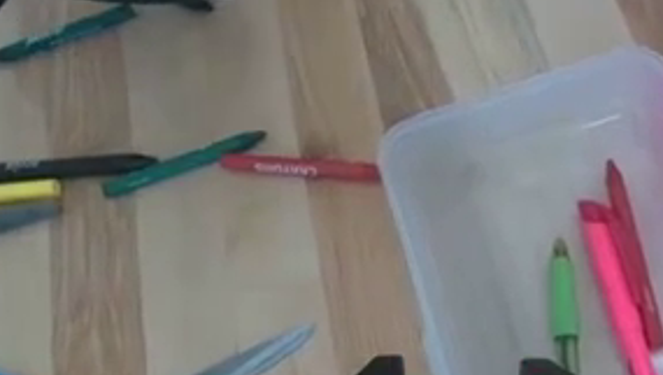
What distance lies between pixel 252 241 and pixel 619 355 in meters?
0.176

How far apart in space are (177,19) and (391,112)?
143mm

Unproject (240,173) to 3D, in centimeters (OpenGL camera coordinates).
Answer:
(-4.4, 0.6, -38.6)

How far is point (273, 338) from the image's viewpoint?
33.9 centimetres

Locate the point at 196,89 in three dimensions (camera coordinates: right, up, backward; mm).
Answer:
(-71, 51, -418)

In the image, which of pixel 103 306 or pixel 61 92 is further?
pixel 61 92

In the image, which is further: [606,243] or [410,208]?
[410,208]

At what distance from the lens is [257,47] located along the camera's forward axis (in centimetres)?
42.3

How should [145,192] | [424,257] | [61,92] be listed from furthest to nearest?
[61,92], [145,192], [424,257]

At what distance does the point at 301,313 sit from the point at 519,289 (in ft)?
0.324

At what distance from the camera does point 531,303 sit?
31.8 cm

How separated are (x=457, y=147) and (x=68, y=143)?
0.690 ft

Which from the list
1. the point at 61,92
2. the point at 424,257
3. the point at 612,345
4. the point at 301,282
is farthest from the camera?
the point at 61,92

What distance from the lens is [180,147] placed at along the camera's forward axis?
40.2 cm

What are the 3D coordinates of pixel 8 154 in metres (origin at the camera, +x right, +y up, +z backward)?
(-0.173, 0.016, -0.425)

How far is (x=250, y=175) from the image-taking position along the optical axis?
1.261 feet

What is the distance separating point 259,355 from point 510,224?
12.7 centimetres

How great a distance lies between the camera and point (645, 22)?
1.240 feet

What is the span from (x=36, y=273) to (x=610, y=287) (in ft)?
0.899

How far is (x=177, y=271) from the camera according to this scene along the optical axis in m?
0.368

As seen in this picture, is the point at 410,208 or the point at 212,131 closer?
the point at 410,208

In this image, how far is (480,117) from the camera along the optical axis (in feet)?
1.107

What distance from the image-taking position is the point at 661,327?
29.6cm
